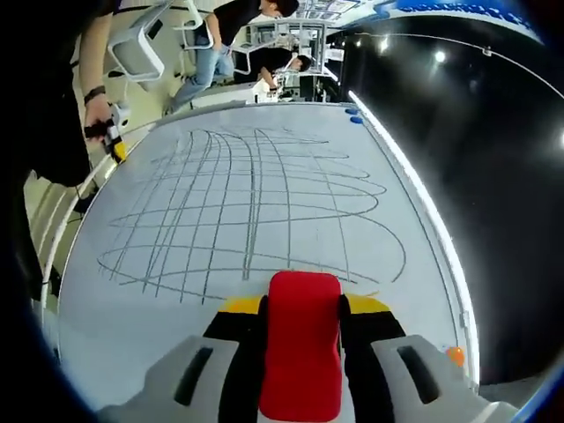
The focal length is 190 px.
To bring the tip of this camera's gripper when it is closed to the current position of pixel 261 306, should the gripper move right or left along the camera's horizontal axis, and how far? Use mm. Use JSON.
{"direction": "left", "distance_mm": 33}

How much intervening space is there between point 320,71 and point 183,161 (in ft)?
15.547

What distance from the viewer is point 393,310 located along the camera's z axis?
0.121 meters

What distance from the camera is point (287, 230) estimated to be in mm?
172

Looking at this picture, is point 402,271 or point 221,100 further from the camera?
point 221,100

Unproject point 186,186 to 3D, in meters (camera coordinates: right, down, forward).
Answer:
(-0.151, -0.038, 0.215)

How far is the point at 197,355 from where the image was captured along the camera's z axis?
0.162 feet

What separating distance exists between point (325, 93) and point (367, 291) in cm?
509.2

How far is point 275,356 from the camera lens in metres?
0.086

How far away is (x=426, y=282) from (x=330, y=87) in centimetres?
509.0

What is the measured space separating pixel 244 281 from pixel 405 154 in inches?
103.45

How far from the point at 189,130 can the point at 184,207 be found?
26.1 cm

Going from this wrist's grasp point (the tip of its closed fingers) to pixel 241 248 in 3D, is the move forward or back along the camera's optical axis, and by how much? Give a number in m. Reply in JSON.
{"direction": "forward", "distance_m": 0.032}

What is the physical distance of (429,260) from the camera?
0.146 meters

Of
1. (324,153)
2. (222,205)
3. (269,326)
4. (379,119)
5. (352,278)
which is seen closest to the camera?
(269,326)

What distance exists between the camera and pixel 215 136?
30.5cm

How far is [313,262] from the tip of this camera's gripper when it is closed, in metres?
0.029

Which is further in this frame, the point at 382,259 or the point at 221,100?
the point at 221,100

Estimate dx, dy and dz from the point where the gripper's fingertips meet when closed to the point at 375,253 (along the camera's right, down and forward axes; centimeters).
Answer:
(5.8, -2.1, 2.7)

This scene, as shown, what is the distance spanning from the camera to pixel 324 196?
19.9cm

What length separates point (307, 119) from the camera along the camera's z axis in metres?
0.337

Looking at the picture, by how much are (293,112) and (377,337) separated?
1.358 ft

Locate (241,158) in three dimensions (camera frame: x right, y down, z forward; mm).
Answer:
(-81, -81, 249)

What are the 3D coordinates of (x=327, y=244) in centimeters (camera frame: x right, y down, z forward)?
(2.5, 2.6, 16.2)

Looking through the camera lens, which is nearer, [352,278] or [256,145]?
[352,278]

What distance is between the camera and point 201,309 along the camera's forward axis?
122 mm

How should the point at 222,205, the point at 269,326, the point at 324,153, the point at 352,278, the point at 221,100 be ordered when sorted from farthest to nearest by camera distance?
the point at 221,100 → the point at 324,153 → the point at 222,205 → the point at 352,278 → the point at 269,326
